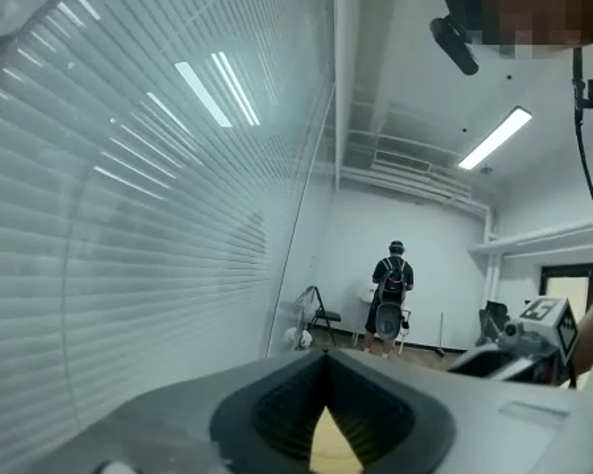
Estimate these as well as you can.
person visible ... yes
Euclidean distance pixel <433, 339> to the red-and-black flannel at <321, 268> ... red-and-black flannel not found
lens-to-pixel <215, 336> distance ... 0.57 metres
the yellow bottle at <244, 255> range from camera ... yellow bottle not found
